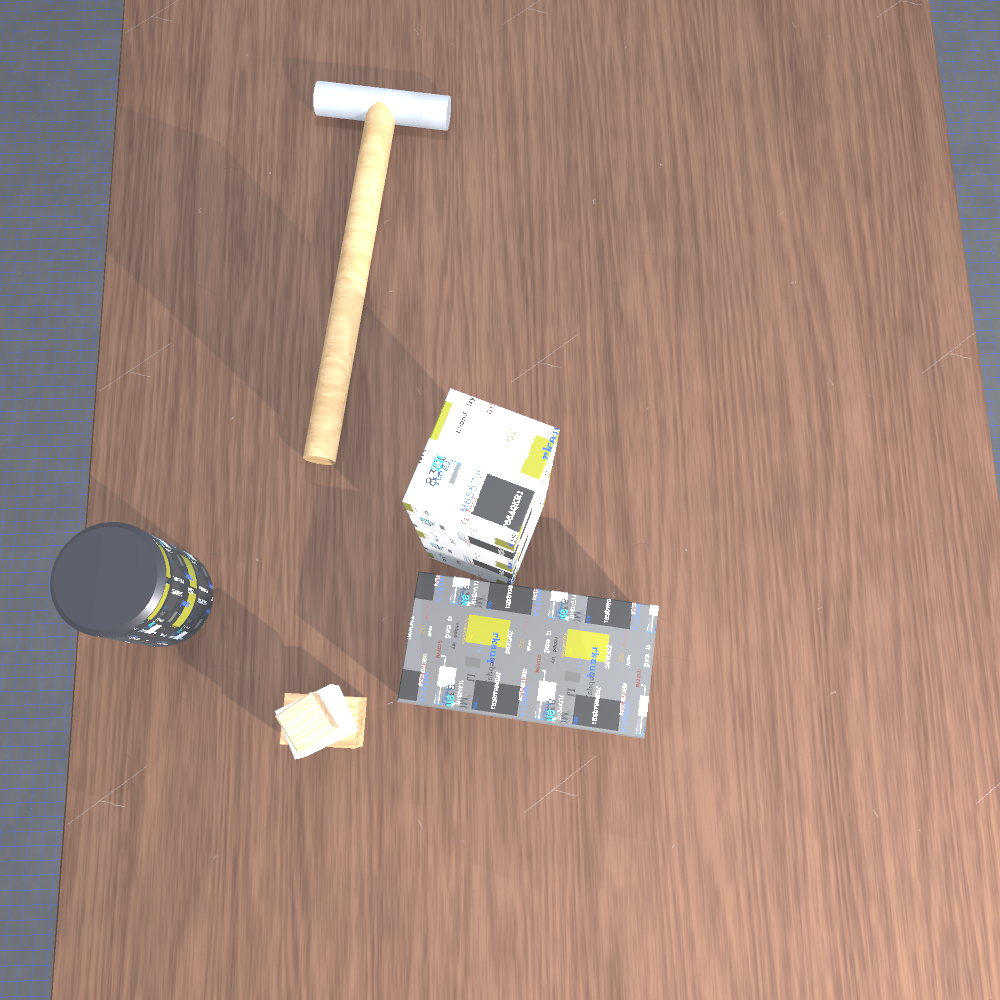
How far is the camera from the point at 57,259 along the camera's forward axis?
169.5 cm

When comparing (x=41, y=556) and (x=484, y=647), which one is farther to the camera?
(x=41, y=556)

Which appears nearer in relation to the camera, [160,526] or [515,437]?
[515,437]

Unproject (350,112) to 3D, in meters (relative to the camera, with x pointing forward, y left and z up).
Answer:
(0.776, 0.123, 0.319)

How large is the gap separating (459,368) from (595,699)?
11.14 inches

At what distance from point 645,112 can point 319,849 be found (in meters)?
0.639

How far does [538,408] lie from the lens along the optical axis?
29.09 inches

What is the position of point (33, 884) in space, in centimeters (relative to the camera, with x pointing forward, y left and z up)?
(146.7, 72.5, -59.8)

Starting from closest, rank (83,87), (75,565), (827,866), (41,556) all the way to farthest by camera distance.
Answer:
1. (75,565)
2. (827,866)
3. (41,556)
4. (83,87)

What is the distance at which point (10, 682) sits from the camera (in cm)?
153.4

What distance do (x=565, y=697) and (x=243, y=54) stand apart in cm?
60.5

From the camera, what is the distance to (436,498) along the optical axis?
0.521m

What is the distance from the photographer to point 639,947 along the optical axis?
0.654 metres

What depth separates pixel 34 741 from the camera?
1513 millimetres

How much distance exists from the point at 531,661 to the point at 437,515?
0.507 feet

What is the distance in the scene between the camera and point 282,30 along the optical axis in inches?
32.01

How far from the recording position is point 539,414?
0.738 meters

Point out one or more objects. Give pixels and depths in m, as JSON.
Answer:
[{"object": "box", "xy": [481, 486], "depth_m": 0.522}]
